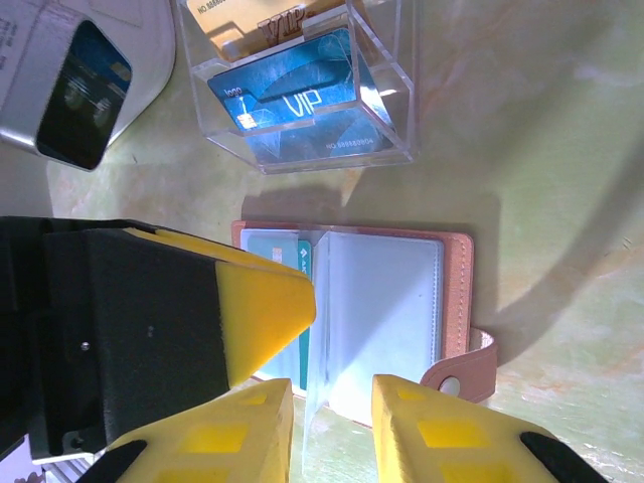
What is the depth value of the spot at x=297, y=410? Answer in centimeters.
Approximately 24.5 cm.
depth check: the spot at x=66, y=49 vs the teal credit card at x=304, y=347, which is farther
It would be the teal credit card at x=304, y=347.
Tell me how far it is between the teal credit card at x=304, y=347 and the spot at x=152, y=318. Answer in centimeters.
I get 12.7 cm.
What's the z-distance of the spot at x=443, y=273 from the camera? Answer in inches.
Depth: 6.6 in.
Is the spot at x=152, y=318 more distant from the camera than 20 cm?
no
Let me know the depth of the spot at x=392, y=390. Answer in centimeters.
Around 8.0 cm.
